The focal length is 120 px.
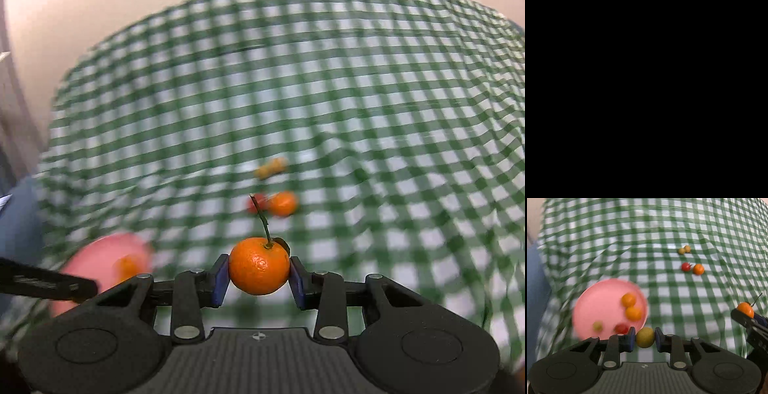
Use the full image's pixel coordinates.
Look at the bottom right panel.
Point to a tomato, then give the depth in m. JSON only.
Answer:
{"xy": [685, 267], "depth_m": 0.376}

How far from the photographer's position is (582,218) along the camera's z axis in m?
0.38

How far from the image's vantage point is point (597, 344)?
0.08m

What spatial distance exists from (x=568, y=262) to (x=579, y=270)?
8.2 centimetres

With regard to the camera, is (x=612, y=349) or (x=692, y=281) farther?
(x=692, y=281)

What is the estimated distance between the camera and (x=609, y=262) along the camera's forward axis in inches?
15.89

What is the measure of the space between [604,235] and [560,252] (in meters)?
0.20

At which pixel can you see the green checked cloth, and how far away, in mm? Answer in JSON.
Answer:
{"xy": [681, 293], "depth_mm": 338}

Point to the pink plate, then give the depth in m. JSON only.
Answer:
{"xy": [597, 304], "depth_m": 0.306}

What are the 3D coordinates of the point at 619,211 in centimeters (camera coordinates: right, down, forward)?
(-11.8, -36.5, 40.9)

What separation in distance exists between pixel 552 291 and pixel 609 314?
231 mm

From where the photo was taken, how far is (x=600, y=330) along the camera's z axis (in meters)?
0.26

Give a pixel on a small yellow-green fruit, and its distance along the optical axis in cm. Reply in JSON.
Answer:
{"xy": [645, 339], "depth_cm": 12.1}

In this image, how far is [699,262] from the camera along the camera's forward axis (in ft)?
1.36

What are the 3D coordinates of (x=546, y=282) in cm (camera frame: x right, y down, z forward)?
(-32.9, -4.7, 28.3)

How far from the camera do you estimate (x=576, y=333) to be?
0.854ft

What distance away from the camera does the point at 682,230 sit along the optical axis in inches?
18.01

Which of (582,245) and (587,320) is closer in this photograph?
(587,320)

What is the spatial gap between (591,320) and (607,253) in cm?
26.8

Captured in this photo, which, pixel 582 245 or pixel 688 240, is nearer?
pixel 582 245

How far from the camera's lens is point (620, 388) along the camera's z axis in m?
0.04
